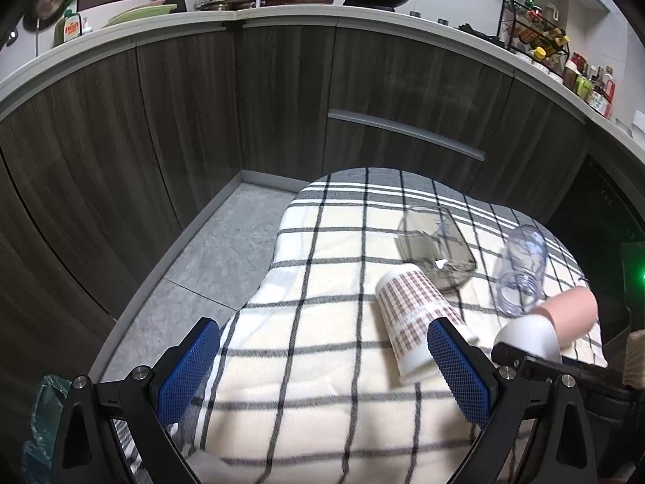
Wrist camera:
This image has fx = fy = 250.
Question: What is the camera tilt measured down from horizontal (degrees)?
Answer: 46

